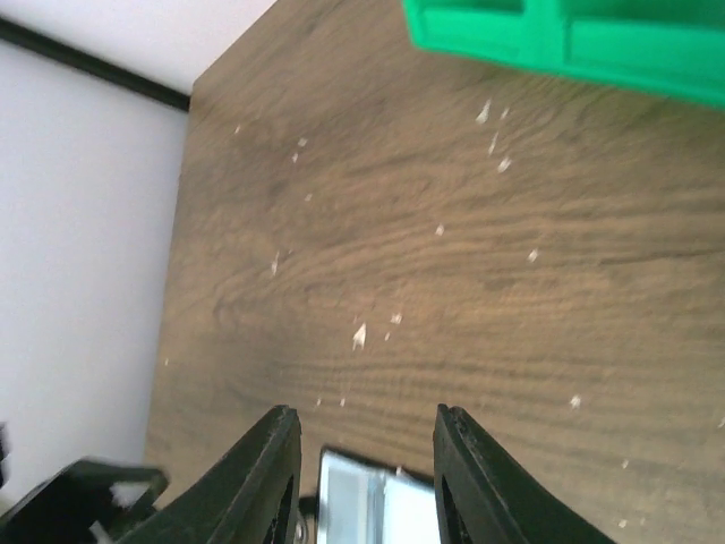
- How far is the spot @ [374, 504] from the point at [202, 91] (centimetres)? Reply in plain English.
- Close to 71.7 centimetres.
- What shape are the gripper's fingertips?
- They are wedge-shaped, narrowing toward blunt tips.
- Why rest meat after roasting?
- Resting lets the juices settle back into the meat so fewer run out when it is cut.
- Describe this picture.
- A black two-fingered gripper is over a brown wood-grain surface dotted with small pale flecks, with part of a bright green object at the top right and a white object with a dark edge at the bottom.
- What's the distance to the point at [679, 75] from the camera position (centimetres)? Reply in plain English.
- It's about 18.8 centimetres away.
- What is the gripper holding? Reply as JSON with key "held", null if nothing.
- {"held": null}
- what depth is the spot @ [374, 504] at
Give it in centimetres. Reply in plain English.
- Around 31.6 centimetres.
